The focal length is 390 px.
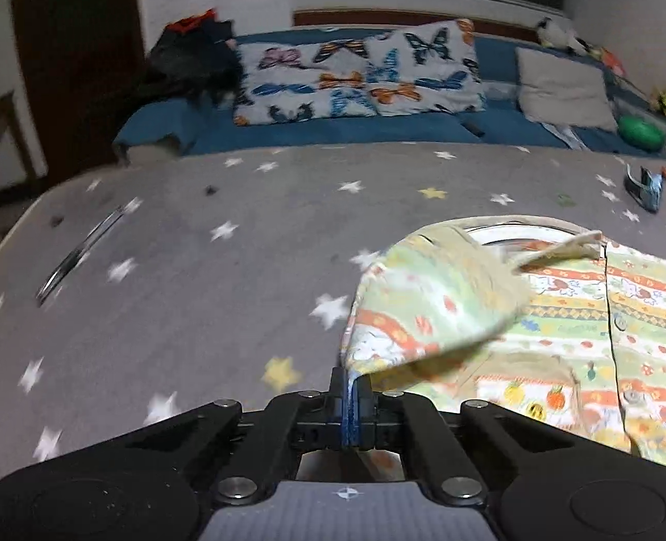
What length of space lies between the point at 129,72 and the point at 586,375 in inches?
89.96

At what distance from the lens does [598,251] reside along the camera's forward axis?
299 mm

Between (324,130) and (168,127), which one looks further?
(324,130)

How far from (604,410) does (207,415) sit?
0.740 ft

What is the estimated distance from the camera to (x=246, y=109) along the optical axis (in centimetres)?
153.2

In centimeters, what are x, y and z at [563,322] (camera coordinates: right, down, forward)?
(16.6, 3.7, 24.2)

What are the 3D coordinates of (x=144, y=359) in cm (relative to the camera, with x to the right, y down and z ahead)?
(-12.6, 5.8, 23.0)

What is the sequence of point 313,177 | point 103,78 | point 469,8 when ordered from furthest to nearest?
point 469,8 > point 103,78 > point 313,177

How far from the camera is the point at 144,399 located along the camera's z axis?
206 millimetres

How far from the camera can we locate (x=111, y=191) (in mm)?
424

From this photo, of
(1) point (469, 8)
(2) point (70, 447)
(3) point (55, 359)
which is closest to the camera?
(2) point (70, 447)

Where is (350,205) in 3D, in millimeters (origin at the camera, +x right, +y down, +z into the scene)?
(16, -61, 363)

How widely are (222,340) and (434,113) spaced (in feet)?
5.430

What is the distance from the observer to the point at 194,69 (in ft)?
3.988

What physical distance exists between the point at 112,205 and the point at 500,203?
0.431m

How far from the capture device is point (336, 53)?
156.8 centimetres

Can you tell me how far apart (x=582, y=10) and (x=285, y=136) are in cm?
252.8

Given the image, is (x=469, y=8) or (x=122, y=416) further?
(x=469, y=8)

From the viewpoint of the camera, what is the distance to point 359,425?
10.3cm

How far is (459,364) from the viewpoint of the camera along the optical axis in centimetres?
21.5

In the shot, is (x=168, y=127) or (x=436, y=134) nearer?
(x=168, y=127)

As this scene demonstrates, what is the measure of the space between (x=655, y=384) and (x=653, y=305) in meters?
0.091

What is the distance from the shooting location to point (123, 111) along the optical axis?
1.257 meters
